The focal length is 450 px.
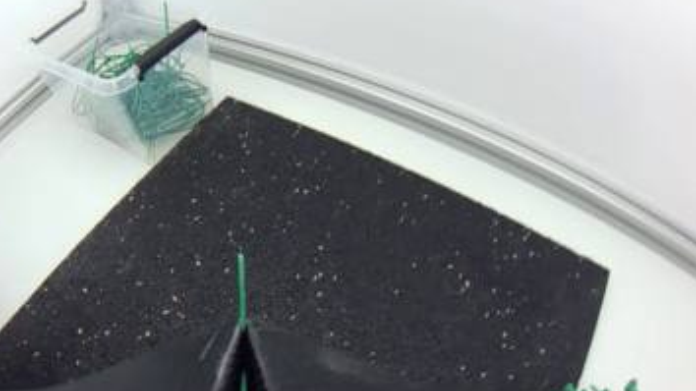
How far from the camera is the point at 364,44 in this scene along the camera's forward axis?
62.9 cm

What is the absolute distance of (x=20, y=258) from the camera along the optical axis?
0.48 meters

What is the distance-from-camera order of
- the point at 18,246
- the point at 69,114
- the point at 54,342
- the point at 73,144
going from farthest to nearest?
the point at 69,114 > the point at 73,144 > the point at 18,246 > the point at 54,342

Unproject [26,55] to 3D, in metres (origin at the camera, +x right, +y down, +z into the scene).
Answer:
(-0.457, -0.215, 0.507)

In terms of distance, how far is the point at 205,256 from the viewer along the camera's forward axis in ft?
1.61

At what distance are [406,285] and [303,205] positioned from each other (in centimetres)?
15.8

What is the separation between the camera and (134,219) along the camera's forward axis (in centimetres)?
51.7

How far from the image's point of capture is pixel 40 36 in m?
0.54

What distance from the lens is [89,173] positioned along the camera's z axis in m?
0.58

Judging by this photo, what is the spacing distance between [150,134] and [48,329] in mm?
291

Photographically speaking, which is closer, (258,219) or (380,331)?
(380,331)

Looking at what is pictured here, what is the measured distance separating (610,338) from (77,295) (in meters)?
0.64

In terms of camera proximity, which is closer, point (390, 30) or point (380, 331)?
point (380, 331)

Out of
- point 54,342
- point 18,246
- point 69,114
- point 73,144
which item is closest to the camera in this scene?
point 54,342

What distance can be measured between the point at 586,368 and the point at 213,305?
1.410ft

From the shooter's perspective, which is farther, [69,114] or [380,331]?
[69,114]

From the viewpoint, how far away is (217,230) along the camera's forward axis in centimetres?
51.1

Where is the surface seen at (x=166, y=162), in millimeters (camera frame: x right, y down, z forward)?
(-248, -48, 577)

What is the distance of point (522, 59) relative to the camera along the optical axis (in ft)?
1.70

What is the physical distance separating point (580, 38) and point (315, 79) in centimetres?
39.3

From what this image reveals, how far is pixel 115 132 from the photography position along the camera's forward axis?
569 mm

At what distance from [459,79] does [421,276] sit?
27.7cm

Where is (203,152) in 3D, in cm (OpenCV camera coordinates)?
(-19.6, -6.1, 58.8)
